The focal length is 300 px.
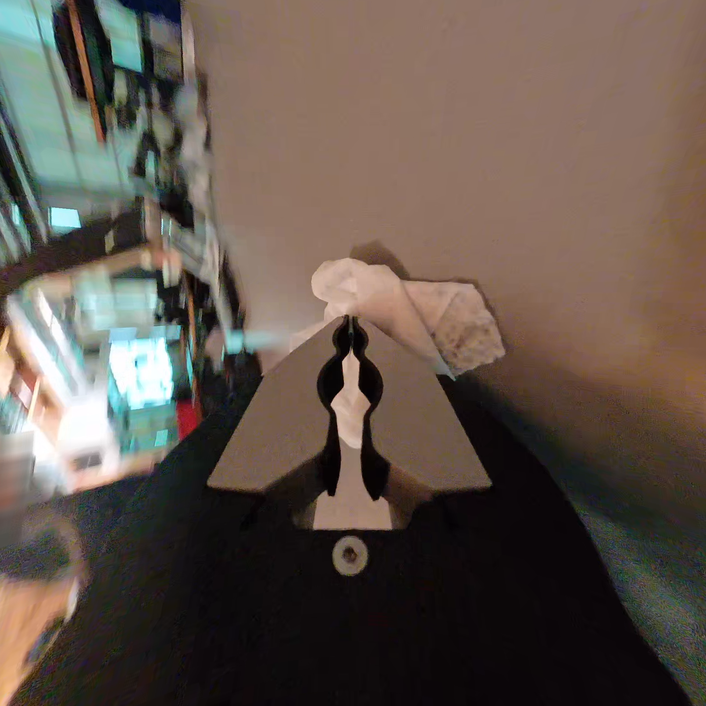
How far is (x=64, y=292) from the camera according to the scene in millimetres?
4875

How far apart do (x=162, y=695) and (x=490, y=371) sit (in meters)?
0.097

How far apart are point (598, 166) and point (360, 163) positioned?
10.4 cm

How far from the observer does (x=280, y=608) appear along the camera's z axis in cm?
4.4

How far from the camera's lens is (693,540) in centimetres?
6.0

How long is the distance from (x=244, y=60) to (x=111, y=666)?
54.6 centimetres

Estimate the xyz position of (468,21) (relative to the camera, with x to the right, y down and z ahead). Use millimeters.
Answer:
(34, -98, 87)

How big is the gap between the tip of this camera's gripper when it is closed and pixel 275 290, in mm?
252

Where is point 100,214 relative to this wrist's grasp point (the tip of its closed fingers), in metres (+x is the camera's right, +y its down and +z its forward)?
(-0.607, -0.320, 0.561)

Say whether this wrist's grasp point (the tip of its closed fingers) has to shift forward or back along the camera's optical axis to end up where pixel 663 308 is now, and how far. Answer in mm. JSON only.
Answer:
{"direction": "back", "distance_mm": 93}

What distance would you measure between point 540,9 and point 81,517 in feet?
4.396

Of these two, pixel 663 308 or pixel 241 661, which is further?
pixel 663 308

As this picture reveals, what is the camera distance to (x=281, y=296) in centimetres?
36.0

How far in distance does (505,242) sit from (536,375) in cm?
3.9

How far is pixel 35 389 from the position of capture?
15.838 ft

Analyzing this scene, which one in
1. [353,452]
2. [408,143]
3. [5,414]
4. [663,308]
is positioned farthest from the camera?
[5,414]

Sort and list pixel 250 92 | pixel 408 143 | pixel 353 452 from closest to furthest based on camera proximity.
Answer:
pixel 408 143 → pixel 353 452 → pixel 250 92

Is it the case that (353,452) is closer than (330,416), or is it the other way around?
(330,416)

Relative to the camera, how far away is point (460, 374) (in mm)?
107

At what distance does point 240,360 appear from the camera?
0.475 m

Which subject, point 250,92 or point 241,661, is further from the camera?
point 250,92

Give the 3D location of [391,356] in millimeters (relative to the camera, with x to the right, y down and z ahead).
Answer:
(14, 1, 107)

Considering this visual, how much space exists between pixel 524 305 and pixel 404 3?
120 millimetres

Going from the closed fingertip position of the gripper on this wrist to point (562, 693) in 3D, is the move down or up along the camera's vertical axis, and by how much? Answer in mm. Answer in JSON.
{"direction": "down", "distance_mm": 57}

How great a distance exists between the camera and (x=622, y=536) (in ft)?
0.232

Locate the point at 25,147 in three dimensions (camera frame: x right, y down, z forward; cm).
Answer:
(-474.0, -297.3, 428.8)

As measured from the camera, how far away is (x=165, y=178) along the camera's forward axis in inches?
30.94
